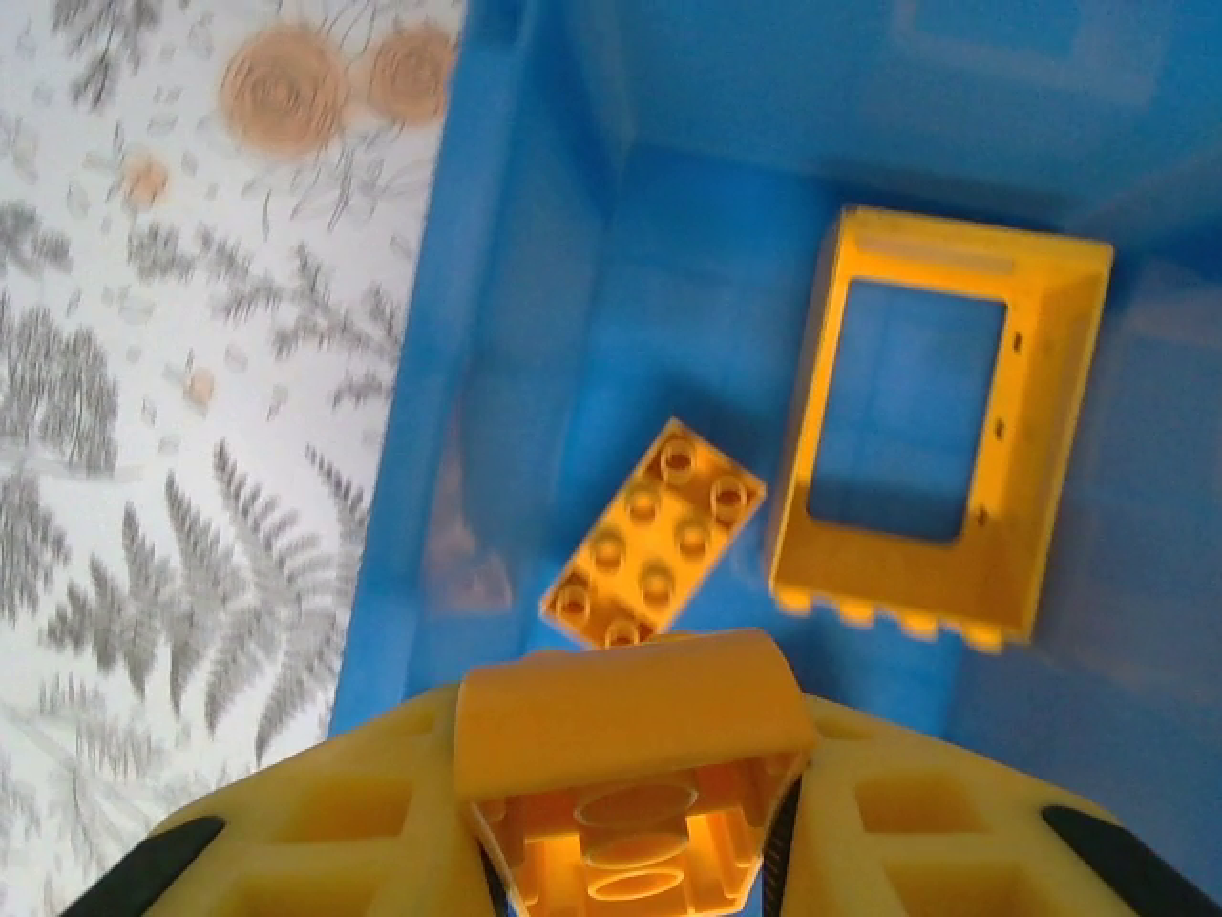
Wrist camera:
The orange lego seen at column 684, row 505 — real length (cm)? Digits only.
6.3
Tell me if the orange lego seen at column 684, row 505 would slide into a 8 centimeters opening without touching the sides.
yes
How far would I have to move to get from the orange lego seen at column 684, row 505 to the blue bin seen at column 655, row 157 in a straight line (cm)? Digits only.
9.9
